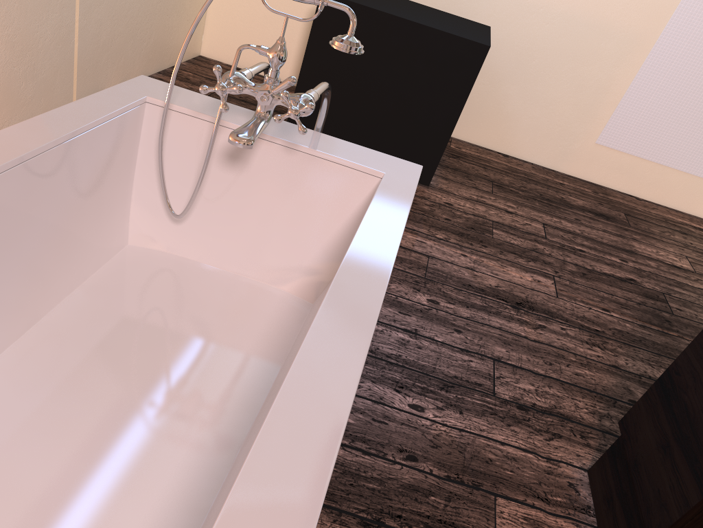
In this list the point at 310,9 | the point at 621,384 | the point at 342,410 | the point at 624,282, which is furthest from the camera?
the point at 310,9

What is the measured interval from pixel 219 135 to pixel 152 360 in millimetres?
596

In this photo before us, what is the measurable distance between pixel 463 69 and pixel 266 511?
9.26 ft

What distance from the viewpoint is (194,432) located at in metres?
1.17

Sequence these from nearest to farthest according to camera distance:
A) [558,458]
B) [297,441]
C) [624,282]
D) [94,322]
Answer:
[297,441] < [94,322] < [558,458] < [624,282]

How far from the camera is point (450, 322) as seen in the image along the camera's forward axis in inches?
90.6

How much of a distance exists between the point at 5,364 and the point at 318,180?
81cm

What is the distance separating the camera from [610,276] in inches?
120

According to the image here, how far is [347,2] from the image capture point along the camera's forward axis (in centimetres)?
299

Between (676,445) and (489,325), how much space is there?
987 mm

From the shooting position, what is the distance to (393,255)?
3.81ft

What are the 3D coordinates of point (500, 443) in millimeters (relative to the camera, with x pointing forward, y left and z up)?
(1828, -447, -466)

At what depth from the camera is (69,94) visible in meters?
2.96

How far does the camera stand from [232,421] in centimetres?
122

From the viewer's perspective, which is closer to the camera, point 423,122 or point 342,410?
point 342,410

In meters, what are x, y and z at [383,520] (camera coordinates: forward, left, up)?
(1.50, -0.08, -0.57)

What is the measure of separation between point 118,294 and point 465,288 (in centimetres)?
151

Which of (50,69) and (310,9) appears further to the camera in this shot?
(310,9)

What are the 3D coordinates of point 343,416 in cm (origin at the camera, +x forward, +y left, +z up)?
(77, 1, -16)

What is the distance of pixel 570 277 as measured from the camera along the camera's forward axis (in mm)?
2914

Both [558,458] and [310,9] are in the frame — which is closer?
[558,458]

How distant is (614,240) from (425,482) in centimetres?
240

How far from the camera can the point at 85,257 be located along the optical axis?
1441mm
